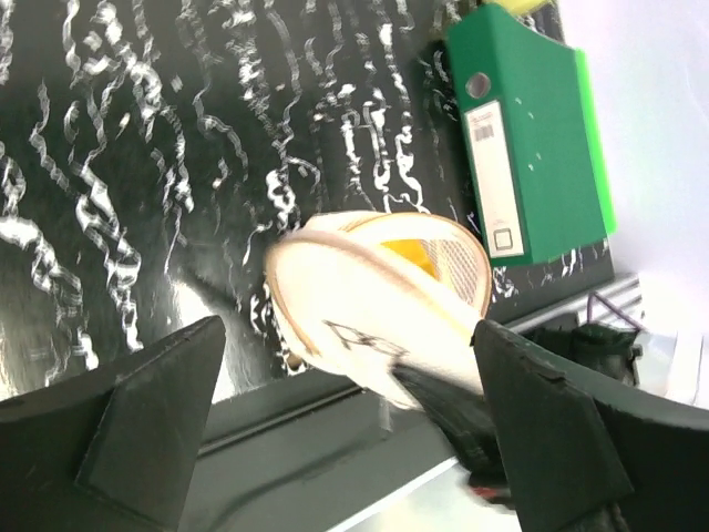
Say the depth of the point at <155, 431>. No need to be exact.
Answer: Around 10 centimeters.
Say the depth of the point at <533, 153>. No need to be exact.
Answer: Around 54 centimeters.
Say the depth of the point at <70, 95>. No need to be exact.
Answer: Around 35 centimeters.
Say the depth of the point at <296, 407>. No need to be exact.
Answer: Around 43 centimeters.
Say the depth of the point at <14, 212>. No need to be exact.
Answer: Around 32 centimeters.
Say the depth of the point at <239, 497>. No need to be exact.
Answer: Around 39 centimeters.
